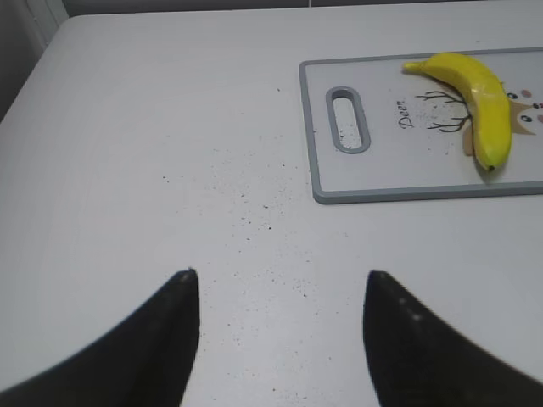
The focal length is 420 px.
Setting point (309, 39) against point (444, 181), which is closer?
point (444, 181)

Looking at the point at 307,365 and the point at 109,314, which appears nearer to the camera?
the point at 307,365

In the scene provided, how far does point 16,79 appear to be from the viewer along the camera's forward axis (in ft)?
2.017

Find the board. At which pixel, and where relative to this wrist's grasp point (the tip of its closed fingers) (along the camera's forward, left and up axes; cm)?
(408, 182), offset (29.0, -13.0, 4.1)

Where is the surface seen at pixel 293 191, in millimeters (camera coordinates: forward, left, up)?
(417, -20, 0)

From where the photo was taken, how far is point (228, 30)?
1.974 ft

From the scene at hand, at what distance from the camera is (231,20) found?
0.618 meters

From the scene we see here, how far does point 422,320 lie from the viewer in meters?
0.090

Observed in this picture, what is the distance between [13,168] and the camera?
45.1cm

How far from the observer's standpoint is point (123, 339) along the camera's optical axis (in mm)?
81

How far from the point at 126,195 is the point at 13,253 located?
0.111 meters

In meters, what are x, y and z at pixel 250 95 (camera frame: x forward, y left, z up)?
(0.511, 0.028, 0.117)

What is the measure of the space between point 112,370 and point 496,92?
1.534ft

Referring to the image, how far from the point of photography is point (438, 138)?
0.444m

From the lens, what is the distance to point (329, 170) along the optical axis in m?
0.425

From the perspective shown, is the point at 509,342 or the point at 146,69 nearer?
the point at 509,342

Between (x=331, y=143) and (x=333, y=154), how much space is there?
0.016m

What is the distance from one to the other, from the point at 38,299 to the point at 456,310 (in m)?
0.346
